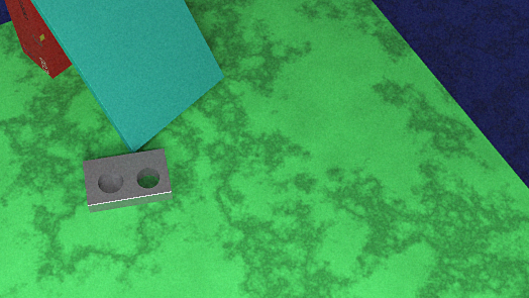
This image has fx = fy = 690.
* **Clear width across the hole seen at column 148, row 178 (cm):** 2 centimetres
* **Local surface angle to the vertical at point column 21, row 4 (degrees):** 0°
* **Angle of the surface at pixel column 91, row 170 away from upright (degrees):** 90°
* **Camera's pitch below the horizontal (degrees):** 60°
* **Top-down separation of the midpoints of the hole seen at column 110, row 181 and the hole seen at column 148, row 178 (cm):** 4 centimetres
